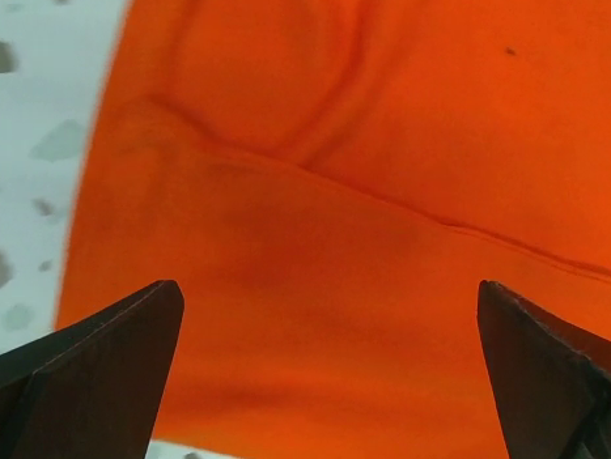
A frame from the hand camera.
Operator: Find the distance between the spot at pixel (187,175) and the camera. I need it in cm.
Robot: 21.4 cm
Operator: depth from camera for the spot at pixel (279,247)
I need it in cm.
Robot: 22.0 cm
Operator: distance camera the spot at pixel (457,127)
I need it in cm.
Robot: 20.4 cm
Operator: what depth is the spot at pixel (306,446) at
I need it in cm.
Robot: 24.5 cm
